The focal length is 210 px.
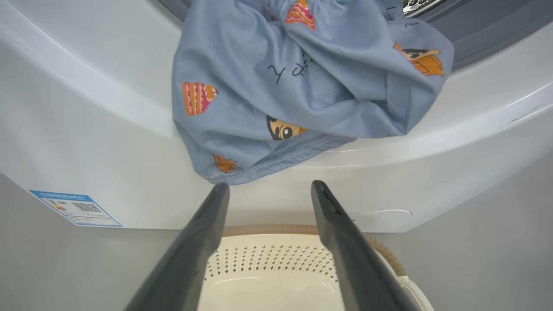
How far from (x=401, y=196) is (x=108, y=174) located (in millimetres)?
326

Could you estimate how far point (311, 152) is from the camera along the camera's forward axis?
0.614 ft

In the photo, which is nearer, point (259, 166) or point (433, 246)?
point (259, 166)

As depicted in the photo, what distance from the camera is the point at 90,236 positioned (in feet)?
1.040

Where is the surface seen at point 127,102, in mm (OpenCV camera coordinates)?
(-100, -32, 143)

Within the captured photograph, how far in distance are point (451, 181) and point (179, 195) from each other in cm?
31.0

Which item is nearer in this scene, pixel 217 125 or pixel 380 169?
pixel 217 125

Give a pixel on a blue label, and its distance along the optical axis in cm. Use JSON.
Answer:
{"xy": [75, 208], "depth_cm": 25.1}

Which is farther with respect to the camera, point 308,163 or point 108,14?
point 308,163

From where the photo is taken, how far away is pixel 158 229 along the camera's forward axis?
1.147 feet

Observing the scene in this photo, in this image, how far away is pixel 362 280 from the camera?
0.198ft

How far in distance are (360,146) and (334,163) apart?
0.030m

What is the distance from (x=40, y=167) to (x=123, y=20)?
16.4 centimetres

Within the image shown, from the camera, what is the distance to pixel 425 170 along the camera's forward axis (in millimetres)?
219

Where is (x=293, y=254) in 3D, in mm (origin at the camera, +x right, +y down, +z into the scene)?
(26, 150, 302)

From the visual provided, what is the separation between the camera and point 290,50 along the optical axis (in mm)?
129

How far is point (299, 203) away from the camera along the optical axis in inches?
10.71

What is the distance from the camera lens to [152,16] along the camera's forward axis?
112 mm
